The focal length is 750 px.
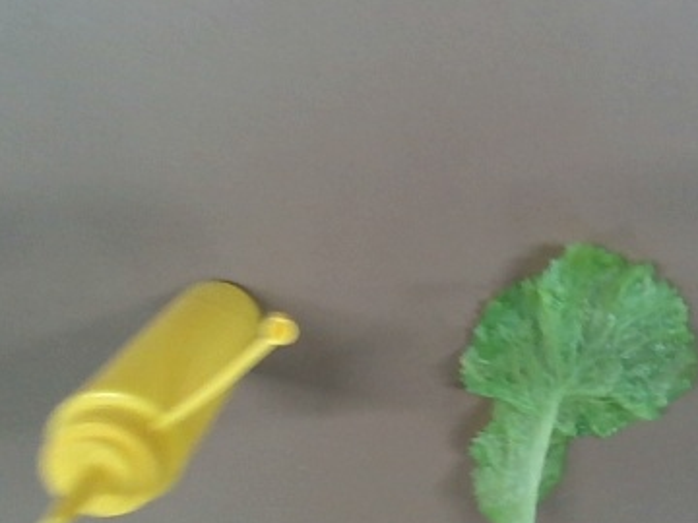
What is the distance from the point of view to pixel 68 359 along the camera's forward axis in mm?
427

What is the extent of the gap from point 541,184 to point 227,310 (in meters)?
0.167

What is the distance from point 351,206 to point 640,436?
0.208 meters

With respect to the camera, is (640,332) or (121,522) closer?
(640,332)

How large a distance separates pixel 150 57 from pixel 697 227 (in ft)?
0.928

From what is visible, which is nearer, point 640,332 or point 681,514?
point 640,332

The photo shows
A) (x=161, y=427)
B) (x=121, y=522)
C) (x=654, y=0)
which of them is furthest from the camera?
(x=121, y=522)

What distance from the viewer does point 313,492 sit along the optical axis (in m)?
0.437

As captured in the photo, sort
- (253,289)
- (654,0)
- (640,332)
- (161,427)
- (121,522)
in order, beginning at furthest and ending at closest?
1. (121,522)
2. (253,289)
3. (640,332)
4. (654,0)
5. (161,427)

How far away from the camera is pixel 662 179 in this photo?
0.363m

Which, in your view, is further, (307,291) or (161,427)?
(307,291)

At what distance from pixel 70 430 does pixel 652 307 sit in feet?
0.894

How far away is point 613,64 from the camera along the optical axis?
35.1cm

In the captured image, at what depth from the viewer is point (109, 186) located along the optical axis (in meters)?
0.396

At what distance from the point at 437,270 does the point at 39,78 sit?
21.3 centimetres

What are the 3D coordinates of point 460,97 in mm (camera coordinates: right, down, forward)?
(55, -79, 364)

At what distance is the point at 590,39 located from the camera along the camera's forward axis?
34.9 centimetres

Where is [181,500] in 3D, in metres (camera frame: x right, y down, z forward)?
(-0.096, 0.140, 0.447)

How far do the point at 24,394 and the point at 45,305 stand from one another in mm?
56

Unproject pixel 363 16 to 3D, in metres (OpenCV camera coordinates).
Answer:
(0.008, -0.114, 0.359)

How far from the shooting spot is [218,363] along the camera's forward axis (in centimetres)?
33.2

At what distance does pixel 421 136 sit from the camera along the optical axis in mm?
371

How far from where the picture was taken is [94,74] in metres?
0.381
